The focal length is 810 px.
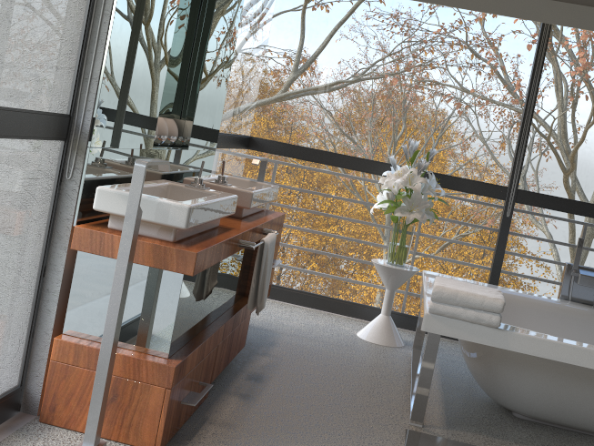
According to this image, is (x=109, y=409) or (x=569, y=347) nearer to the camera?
(x=109, y=409)

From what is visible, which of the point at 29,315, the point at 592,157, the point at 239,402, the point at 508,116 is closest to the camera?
the point at 239,402

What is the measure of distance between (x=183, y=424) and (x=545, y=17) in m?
3.58

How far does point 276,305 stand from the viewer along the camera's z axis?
5.49 m

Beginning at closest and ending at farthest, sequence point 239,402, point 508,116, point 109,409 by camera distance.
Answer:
point 109,409, point 239,402, point 508,116

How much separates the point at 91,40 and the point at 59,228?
672 mm

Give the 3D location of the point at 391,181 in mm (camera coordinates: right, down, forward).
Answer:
(571, -250, 4858)

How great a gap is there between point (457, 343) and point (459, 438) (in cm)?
186

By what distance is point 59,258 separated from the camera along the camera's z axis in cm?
289

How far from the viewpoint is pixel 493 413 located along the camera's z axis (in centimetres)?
403

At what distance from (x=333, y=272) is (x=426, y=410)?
52895 millimetres

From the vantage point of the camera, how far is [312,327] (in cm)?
508

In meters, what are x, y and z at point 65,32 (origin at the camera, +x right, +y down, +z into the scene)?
(-1.56, -1.29, 5.39)

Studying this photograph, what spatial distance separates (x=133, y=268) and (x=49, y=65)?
2.95 meters

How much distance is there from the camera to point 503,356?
3817mm

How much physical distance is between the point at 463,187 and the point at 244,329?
208 centimetres

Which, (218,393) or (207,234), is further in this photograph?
(218,393)

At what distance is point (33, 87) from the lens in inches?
209

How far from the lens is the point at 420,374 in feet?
11.8

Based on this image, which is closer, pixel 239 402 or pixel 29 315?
pixel 239 402

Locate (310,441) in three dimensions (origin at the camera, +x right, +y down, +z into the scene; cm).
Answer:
(5, 85, 321)

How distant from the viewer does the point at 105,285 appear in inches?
114

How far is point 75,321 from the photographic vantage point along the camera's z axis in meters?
2.92
